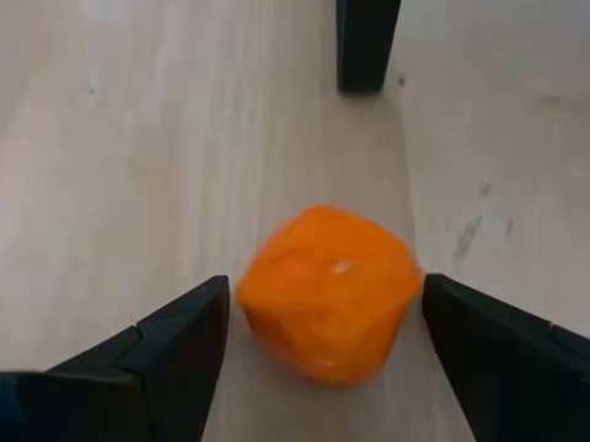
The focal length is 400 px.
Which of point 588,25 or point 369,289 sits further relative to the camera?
point 588,25

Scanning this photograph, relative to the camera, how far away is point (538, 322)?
2.98 inches

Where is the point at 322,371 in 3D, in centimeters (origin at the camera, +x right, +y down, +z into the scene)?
(0.6, 3.3, 8.6)

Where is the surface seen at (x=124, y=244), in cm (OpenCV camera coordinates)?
(-5.2, 0.7, 12.0)

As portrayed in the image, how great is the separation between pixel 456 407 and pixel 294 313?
0.166ft

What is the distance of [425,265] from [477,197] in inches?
1.17

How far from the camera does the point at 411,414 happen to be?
0.325ft

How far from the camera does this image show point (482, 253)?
117 mm

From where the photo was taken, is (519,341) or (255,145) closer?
(519,341)

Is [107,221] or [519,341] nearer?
[519,341]

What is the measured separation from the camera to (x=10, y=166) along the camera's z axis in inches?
5.26

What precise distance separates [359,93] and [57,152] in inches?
4.29

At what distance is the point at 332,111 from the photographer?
0.14 metres

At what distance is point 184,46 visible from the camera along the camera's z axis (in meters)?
0.16

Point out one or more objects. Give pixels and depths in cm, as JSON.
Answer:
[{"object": "black stand", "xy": [365, 44], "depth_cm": 12.5}]

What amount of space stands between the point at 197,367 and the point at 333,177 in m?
0.07

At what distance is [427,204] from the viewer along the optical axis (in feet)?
0.41

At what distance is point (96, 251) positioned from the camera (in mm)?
120
